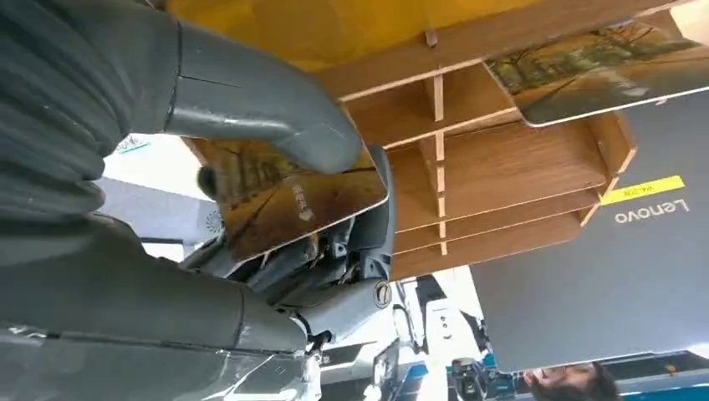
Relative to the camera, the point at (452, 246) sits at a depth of 23.6 cm.
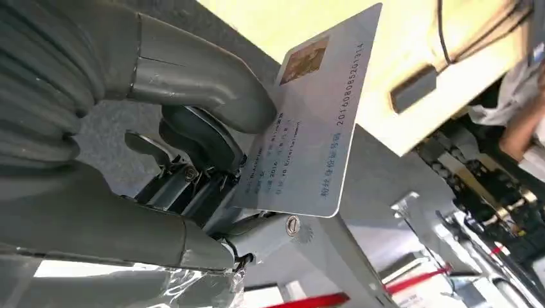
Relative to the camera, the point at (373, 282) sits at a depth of 110.5 cm.
